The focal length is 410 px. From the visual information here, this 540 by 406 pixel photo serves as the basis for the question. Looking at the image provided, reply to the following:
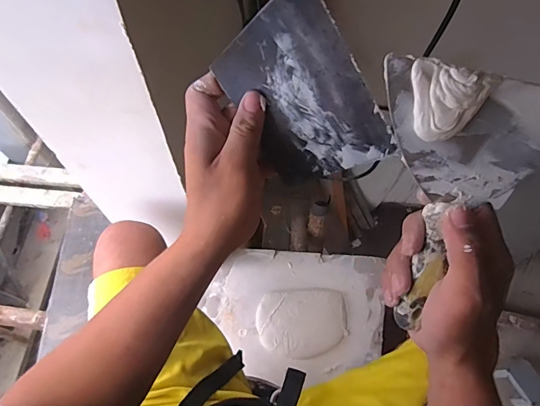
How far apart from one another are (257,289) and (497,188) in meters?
0.821

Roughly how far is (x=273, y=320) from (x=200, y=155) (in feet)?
2.522

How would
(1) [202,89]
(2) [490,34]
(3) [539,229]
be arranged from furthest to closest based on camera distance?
(2) [490,34], (3) [539,229], (1) [202,89]

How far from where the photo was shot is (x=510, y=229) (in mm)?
1549

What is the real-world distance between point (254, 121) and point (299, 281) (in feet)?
2.522

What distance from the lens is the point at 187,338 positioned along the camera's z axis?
60.6 centimetres

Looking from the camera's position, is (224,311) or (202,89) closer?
(202,89)

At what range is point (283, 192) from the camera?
3.843 feet

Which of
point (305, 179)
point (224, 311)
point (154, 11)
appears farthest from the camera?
point (305, 179)

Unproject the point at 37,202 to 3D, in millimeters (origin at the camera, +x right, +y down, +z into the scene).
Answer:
(-1378, -4, 2472)

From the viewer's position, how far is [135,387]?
358 mm

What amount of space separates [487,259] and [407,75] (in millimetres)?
139

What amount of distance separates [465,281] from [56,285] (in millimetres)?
1135

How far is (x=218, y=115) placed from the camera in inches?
12.57

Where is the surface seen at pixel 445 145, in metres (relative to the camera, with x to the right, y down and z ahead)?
(0.122, -0.040, 0.280)

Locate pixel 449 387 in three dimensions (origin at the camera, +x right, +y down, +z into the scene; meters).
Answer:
(0.137, 0.141, 0.306)

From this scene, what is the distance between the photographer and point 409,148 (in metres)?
0.282

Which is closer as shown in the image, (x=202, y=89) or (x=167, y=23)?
(x=202, y=89)

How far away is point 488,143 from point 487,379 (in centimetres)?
17.1

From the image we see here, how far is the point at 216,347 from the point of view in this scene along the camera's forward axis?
618mm

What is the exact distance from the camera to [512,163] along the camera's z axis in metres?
0.281

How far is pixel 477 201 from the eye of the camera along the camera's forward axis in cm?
29.2

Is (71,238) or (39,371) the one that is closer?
(39,371)
